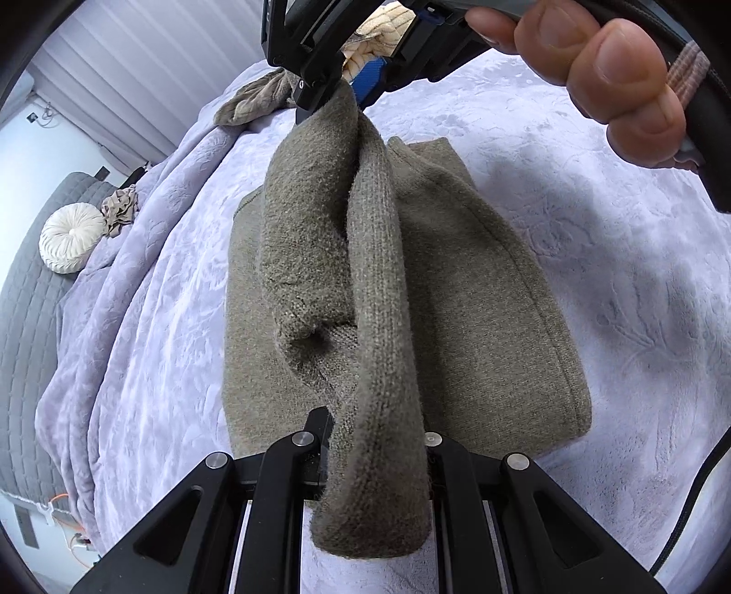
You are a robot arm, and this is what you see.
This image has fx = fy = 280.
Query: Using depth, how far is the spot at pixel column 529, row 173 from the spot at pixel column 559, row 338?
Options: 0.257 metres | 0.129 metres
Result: 0.129 metres
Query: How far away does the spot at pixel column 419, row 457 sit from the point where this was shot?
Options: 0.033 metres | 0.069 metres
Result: 0.069 metres
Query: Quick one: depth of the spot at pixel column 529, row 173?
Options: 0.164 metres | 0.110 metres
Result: 0.164 metres
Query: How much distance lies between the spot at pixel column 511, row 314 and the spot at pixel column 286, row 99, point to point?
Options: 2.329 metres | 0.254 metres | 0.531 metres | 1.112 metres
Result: 0.531 metres
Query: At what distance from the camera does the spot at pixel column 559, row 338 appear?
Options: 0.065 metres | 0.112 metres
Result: 0.112 metres
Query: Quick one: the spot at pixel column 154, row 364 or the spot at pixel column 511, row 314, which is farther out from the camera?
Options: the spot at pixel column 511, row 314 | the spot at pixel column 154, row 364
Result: the spot at pixel column 154, row 364
